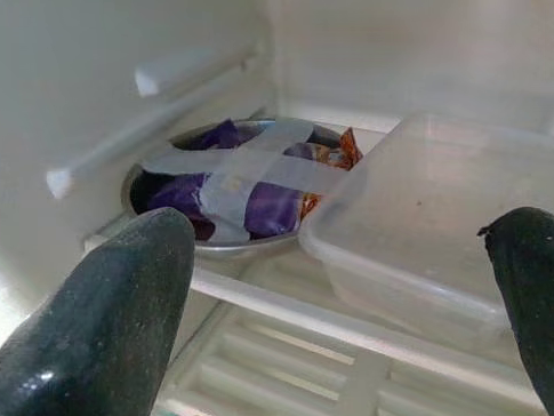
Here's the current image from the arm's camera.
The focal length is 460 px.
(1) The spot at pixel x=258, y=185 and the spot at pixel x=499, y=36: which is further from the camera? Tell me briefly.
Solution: Looks like the spot at pixel x=499, y=36.
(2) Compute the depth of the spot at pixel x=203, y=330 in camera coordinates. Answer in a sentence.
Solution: The spot at pixel x=203, y=330 sits about 40.8 centimetres away.
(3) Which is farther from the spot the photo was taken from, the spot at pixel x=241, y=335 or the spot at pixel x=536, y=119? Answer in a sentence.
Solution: The spot at pixel x=241, y=335 sits farther back.
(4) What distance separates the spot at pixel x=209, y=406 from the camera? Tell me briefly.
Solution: 35.2 centimetres.
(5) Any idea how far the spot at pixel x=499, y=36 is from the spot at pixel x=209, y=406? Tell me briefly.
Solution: Estimated: 35.4 centimetres.
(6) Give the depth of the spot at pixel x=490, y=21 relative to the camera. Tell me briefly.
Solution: Close to 33.0 centimetres.
